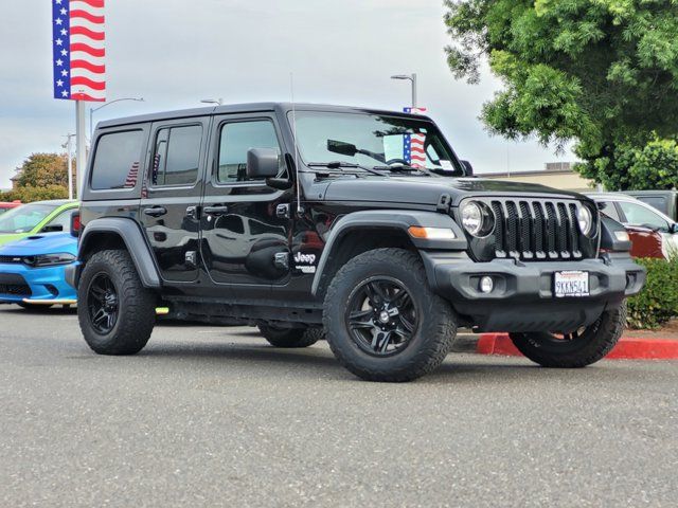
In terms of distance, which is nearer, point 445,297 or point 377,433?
point 377,433

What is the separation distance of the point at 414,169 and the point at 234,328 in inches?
200

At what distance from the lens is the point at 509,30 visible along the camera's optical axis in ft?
64.0

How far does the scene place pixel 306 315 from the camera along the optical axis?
8516 mm

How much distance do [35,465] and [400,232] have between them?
3180 mm

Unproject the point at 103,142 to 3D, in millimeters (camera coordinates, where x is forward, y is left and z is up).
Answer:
(10430, 2136, 1013)

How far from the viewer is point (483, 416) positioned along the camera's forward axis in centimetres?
640

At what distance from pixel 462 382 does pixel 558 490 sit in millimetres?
3177

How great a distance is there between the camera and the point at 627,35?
16812mm

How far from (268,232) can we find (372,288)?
120 centimetres

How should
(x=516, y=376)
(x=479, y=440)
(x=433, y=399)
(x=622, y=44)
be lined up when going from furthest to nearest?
(x=622, y=44)
(x=516, y=376)
(x=433, y=399)
(x=479, y=440)

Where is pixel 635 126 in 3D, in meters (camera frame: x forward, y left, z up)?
(18.80, -4.84, 2.08)

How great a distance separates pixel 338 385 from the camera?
7.72 meters

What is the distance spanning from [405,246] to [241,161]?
180 cm

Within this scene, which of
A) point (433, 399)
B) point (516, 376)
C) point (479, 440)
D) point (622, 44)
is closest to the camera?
point (479, 440)

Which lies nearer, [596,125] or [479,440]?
[479,440]

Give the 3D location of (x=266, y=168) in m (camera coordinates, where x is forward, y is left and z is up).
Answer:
(8.21, 0.52, 0.61)

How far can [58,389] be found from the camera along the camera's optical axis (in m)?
7.66

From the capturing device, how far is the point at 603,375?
830 centimetres

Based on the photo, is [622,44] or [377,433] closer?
[377,433]

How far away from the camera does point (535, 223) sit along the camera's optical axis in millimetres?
7863

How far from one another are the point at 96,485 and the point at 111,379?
339 centimetres

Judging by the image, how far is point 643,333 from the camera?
414 inches
